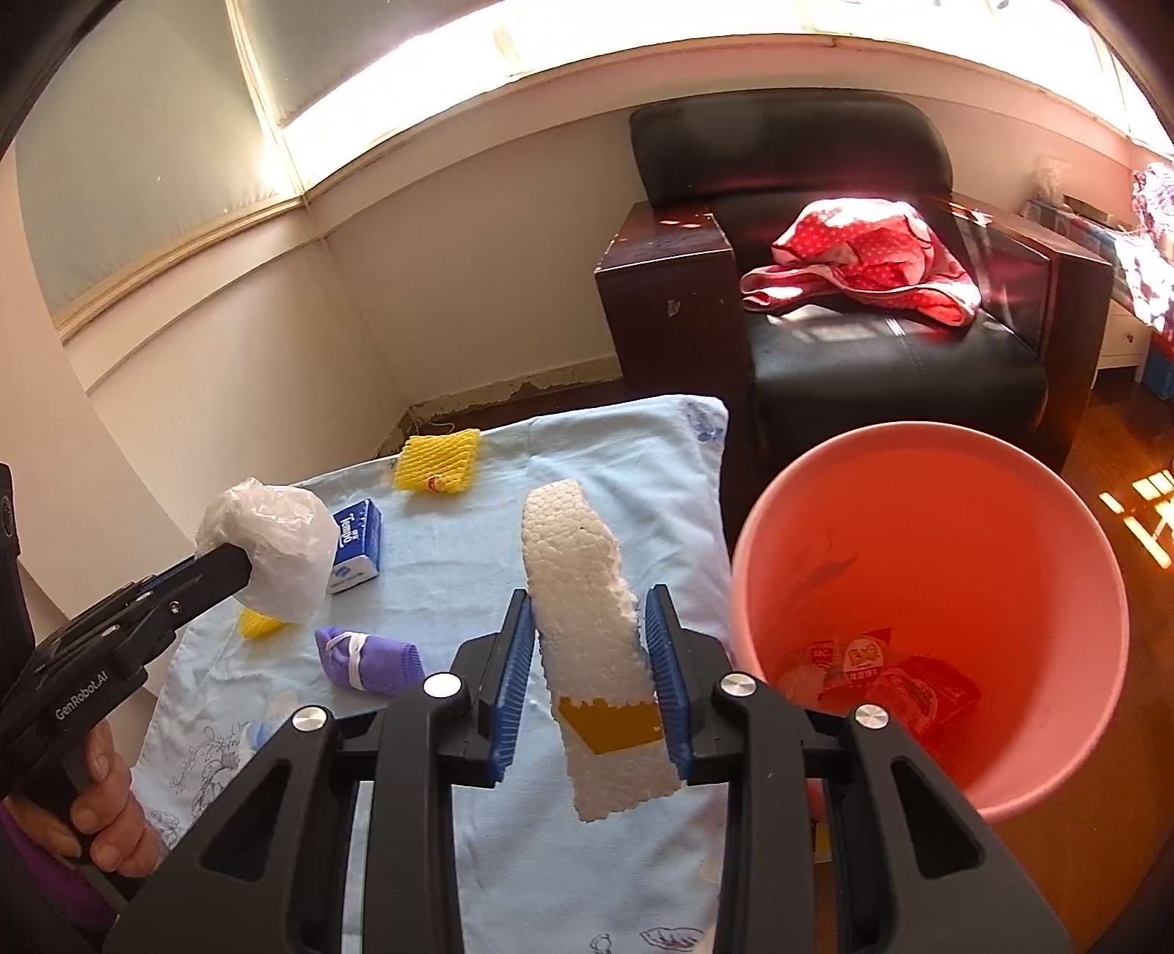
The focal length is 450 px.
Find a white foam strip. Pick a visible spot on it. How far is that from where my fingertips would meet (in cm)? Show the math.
Where the fingertips would meet: at (592, 608), depth ≈ 12.9 cm
White foam strip: at (587, 609), depth ≈ 11.0 cm
Forward = object depth - fingertip depth = 11.0 - 12.9 = -1.9 cm
Right of the fingertips ≈ -0.1 cm
Down from the fingertips ≈ -0.5 cm
Straight-line distance = √(forward² + right² + down²) = √((-1.9)² + (-0.1)² + (-0.5)²) = 2.0 cm
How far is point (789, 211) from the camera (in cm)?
77.0
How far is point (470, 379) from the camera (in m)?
1.509
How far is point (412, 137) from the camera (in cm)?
89.6
